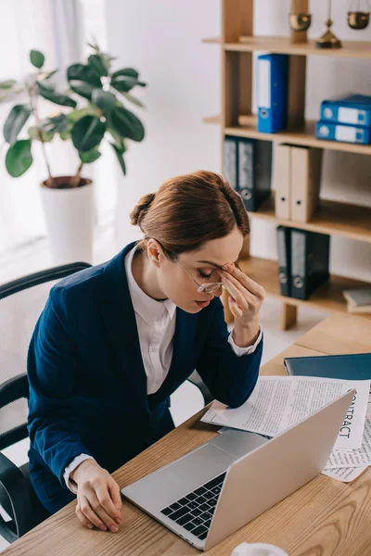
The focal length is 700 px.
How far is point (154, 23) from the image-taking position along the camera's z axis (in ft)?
11.9

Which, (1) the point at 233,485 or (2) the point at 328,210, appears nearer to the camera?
(1) the point at 233,485

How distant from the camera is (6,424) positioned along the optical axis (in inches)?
62.4

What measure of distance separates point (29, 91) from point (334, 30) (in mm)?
1502

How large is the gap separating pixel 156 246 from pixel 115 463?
528 mm

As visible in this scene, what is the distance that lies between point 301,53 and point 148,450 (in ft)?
6.38

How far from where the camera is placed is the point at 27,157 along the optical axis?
137 inches

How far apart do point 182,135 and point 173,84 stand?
27cm

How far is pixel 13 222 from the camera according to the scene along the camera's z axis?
166 inches

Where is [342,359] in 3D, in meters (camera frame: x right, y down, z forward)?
(0.36, 0.18, 1.57)

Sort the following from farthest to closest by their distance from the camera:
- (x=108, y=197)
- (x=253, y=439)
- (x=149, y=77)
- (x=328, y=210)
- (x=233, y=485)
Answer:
(x=108, y=197), (x=149, y=77), (x=328, y=210), (x=253, y=439), (x=233, y=485)

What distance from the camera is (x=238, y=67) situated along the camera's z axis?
120 inches

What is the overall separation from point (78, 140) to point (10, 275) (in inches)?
41.8

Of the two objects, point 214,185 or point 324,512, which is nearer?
point 324,512

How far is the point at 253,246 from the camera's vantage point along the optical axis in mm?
3689

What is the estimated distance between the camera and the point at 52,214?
368 centimetres

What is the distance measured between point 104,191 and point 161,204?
11.2 ft

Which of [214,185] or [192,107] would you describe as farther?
[192,107]

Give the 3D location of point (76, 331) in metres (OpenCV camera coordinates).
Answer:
(-0.22, 0.11, 1.38)

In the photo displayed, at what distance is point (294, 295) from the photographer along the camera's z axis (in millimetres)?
3186

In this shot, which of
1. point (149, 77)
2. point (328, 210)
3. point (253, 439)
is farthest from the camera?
point (149, 77)

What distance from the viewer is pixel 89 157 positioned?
3.55 metres

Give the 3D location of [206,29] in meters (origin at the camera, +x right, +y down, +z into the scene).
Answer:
(0.10, -1.24, 3.45)
